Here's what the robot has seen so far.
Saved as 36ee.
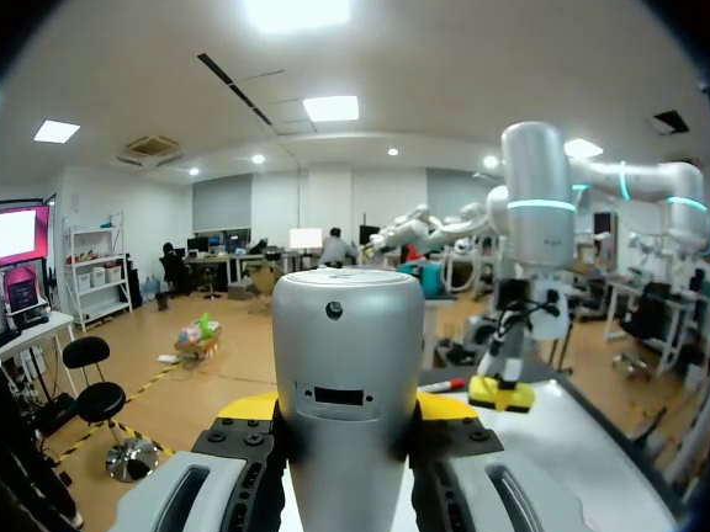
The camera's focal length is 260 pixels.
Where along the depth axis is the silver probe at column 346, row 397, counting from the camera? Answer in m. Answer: Somewhere near 0.07 metres.
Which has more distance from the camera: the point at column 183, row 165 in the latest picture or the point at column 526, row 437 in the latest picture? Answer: I think the point at column 183, row 165 in the latest picture.
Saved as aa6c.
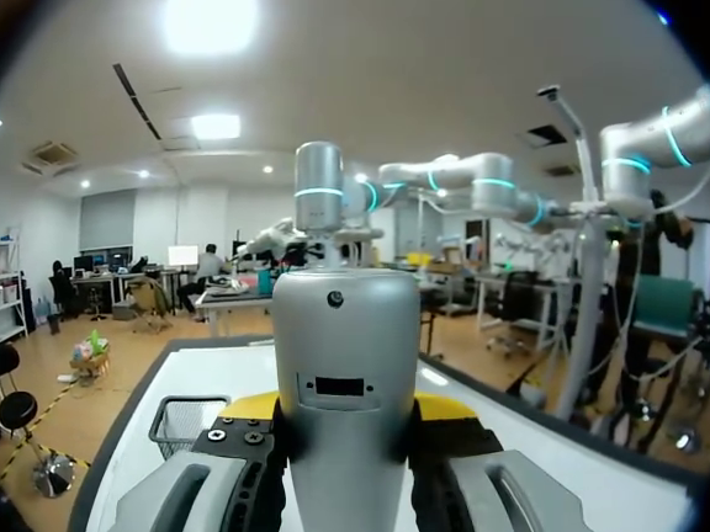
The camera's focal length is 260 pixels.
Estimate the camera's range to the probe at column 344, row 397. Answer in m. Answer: The probe at column 344, row 397 sits about 0.07 metres away.
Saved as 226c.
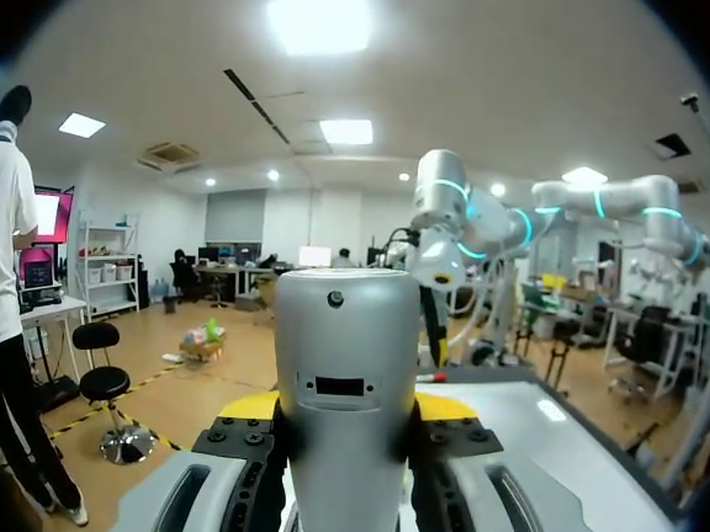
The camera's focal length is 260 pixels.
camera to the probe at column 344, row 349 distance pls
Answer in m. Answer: It's roughly 0.07 metres from the lens.
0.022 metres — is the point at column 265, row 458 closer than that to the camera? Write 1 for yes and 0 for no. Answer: 0
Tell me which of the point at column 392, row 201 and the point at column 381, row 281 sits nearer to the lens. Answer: The nearer one is the point at column 381, row 281.
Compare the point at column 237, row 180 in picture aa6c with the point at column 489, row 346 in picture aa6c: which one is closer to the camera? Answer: The point at column 489, row 346 in picture aa6c is closer to the camera.
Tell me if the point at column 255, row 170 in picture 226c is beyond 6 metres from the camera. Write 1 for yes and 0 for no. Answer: 0
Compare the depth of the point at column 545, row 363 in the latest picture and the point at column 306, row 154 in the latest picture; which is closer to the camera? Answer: That's the point at column 545, row 363 in the latest picture.
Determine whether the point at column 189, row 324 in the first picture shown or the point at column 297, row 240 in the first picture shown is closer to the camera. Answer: The nearer one is the point at column 189, row 324 in the first picture shown.
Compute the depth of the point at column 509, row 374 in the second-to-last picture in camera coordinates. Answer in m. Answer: The point at column 509, row 374 in the second-to-last picture sits about 1.86 metres away.
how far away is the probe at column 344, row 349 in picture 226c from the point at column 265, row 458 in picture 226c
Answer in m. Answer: roughly 0.04 metres
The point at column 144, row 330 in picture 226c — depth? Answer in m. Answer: The point at column 144, row 330 in picture 226c sits about 2.59 metres away.
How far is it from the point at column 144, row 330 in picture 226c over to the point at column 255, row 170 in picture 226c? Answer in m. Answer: Around 3.17 metres, point to point.
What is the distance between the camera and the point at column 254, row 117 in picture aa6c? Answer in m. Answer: I'd estimate 2.60 metres.
